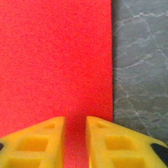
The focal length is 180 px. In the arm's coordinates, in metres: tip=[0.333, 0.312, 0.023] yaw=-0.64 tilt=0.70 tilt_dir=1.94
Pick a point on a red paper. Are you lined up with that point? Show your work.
Red paper: at (42, 32)
Spot straight below the gripper: (76, 124)
Error right in the image ≈ -0.021 m
Error up in the image ≈ 0.049 m
Image right, in the arm's axes = (cos(yaw), sin(yaw)) = (cos(-0.64), sin(-0.64)) = (0.802, -0.597)
Image up, in the arm's axes = (-sin(yaw), cos(yaw)) = (0.597, 0.802)
Move = error right × image right + error up × image up = -0.021 × (0.802, -0.597) + 0.049 × (0.597, 0.802) = (0.012, 0.052) m
Goal = tip + move = (0.333, 0.312) + (0.012, 0.052) = (0.345, 0.364) m
Distance to move = √(0.012² + 0.052²) = 0.053 m
Lined up (within 0.02 m)? 0.053 ≥ 0.02, so no
